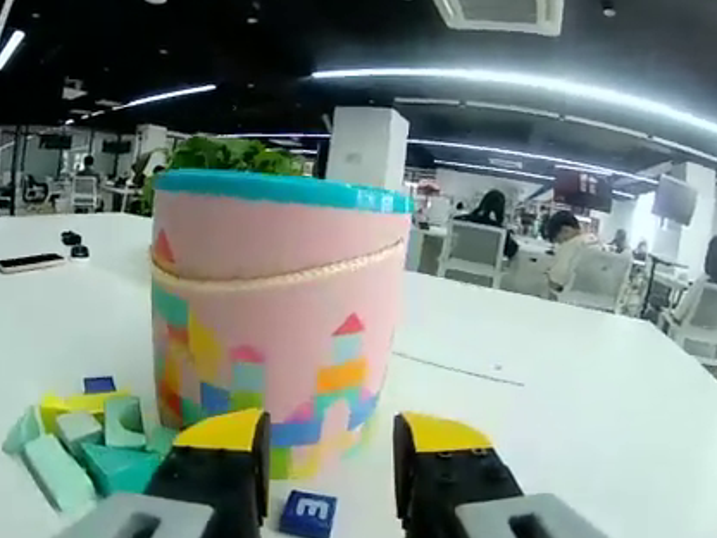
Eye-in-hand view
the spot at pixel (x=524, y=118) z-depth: 476 cm
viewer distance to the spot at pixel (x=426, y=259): 318 cm
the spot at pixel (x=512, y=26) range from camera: 213 cm
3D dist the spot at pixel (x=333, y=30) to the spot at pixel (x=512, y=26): 173 cm
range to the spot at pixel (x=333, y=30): 296 cm
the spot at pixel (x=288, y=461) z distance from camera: 22 cm
